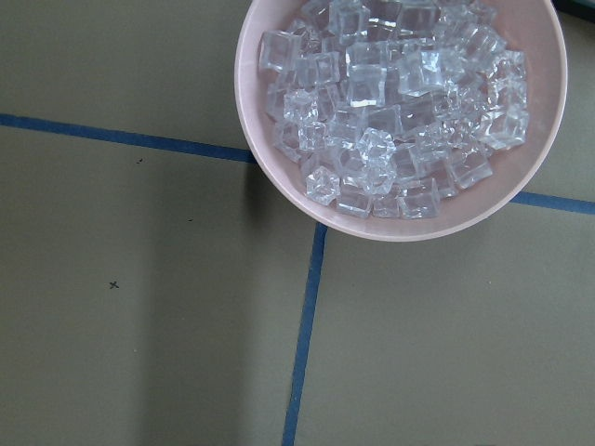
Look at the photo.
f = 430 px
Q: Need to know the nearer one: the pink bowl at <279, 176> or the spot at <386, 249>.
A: The pink bowl at <279, 176>
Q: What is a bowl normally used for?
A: It is normally used for holding food or other small items.
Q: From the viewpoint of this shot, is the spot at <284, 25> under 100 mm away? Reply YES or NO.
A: NO
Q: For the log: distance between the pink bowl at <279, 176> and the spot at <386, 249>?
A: 129 mm
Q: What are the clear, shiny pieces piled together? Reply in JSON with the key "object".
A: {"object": "transparent cube-like pieces"}
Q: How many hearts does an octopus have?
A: An octopus has three hearts.
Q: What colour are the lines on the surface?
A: Dark blue
